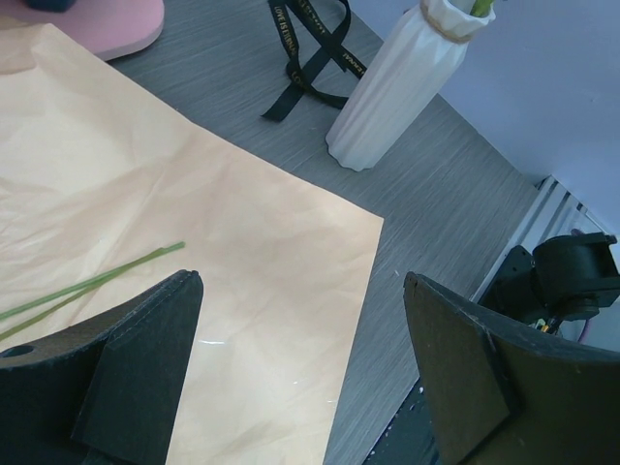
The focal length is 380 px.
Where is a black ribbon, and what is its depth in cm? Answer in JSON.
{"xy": [332, 50], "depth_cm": 62.3}
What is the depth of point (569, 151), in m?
0.644
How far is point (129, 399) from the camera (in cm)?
8.9
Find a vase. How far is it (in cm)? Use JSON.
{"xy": [424, 48], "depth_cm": 36.3}
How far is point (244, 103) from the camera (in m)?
0.515
